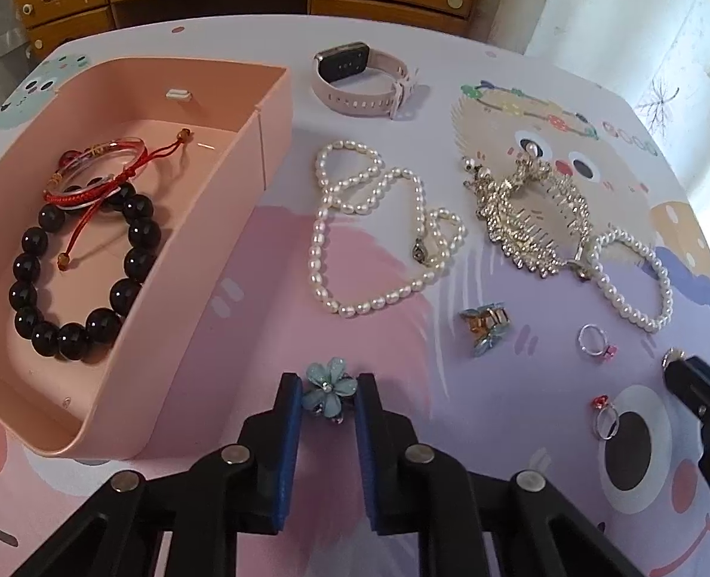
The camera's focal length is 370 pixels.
- nearer to lens (point (378, 161) / the blue flower clip at (331, 383)): The blue flower clip at (331, 383).
- distance between the pink box at (112, 243) and the blue flower clip at (331, 383): 4.7 inches.
- point (562, 361) observed depth: 6.0 inches.
- direct distance point (426, 321)–point (479, 485): 3.5 inches.
- measured distance point (562, 361) to point (609, 312): 2.0 inches.
